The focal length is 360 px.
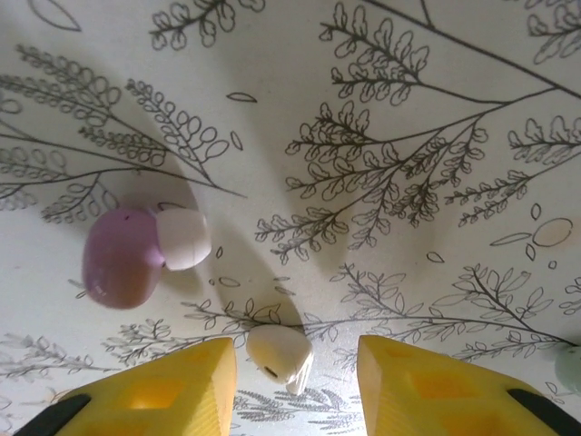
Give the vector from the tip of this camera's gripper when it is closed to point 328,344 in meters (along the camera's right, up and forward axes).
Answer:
(0.009, -0.002, 0.011)

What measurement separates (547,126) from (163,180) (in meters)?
0.074

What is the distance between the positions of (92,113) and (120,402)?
5.1 centimetres

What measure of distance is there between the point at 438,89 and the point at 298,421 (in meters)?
0.123

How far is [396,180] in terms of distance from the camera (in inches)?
2.83

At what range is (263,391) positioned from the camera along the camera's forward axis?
0.117m

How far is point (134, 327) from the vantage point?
9.4cm

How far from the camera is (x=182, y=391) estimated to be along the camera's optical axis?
0.065m

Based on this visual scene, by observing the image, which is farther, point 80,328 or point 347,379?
point 347,379

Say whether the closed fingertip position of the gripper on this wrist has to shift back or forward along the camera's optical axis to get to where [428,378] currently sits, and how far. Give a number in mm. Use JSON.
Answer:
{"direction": "back", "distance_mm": 22}

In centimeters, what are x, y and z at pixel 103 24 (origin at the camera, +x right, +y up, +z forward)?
(-2.8, 2.9, 5.2)

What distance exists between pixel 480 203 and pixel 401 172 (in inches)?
0.82

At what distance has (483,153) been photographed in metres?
0.069

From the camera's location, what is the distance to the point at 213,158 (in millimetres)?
67

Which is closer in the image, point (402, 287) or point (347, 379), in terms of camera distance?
point (402, 287)

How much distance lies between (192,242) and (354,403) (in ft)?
0.311

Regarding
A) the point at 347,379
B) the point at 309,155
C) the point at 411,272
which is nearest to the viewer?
the point at 309,155

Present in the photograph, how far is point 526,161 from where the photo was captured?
0.233 feet

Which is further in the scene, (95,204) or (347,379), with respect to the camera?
(347,379)

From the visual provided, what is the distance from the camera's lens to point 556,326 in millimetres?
106

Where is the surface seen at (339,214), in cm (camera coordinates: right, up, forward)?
(1.0, 0.1, 7.6)

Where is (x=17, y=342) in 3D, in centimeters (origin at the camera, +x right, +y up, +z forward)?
(-7.4, -3.4, 9.5)

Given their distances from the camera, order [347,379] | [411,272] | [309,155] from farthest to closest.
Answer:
[347,379], [411,272], [309,155]

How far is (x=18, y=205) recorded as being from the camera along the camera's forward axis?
0.229 feet

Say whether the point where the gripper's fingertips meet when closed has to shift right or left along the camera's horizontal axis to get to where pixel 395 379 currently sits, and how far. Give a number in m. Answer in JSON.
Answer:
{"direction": "right", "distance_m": 0.018}

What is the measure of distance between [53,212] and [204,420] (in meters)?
0.051

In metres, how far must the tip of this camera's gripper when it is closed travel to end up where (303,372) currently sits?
0.009
